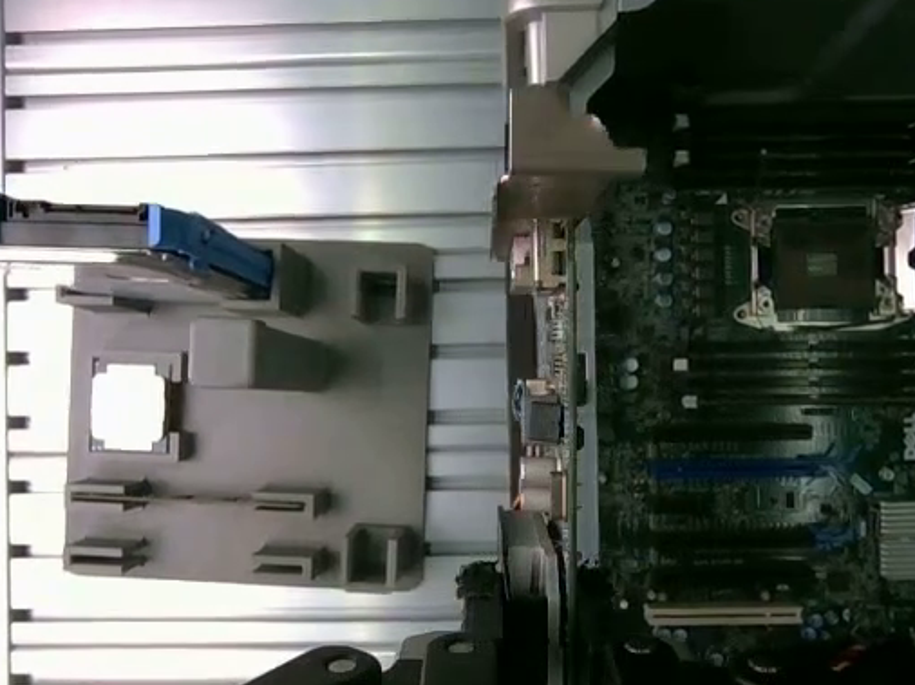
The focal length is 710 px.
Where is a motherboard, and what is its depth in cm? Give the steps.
Pixel: (832, 319)
Edges: (832, 122), (838, 639)
Apparent size = √((838 − 832)² + (639 − 122)²) = 517 px
True size ≈ 29.7 cm
Depth = focal length × true size / apparent size = 710 × 29.7 / 517 = 40.8 cm
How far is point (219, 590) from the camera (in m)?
0.433
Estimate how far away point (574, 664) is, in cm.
13.1
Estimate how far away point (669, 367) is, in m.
0.405
